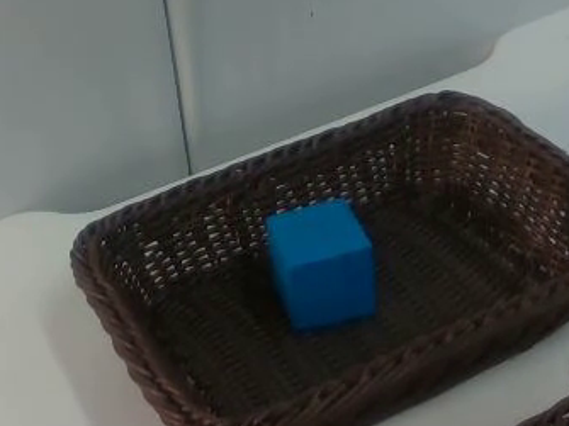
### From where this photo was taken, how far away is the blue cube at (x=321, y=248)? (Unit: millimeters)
574 mm.

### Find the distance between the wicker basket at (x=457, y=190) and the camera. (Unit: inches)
26.8 in.

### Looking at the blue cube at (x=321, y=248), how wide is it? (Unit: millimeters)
56 mm.

